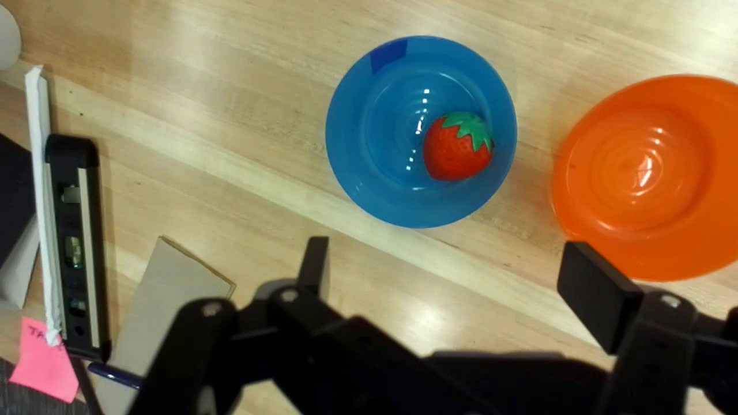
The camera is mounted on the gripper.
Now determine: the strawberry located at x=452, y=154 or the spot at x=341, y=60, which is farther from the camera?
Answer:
spot at x=341, y=60
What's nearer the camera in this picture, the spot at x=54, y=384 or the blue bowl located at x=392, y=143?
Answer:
blue bowl located at x=392, y=143
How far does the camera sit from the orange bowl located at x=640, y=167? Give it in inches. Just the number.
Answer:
11.1
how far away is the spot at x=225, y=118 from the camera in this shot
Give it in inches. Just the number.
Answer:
13.4
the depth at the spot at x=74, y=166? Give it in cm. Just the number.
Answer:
36.6
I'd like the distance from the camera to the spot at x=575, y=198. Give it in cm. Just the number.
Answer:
29.3
